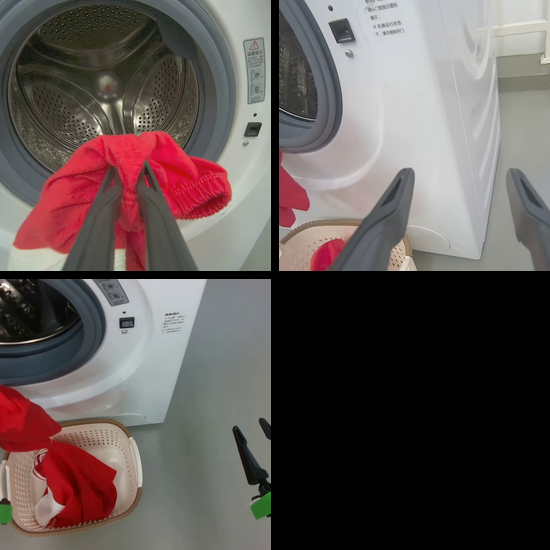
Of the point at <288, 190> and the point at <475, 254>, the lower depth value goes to the point at <288, 190>.
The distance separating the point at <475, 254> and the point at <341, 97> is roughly 34 cm.
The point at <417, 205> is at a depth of 36 cm.
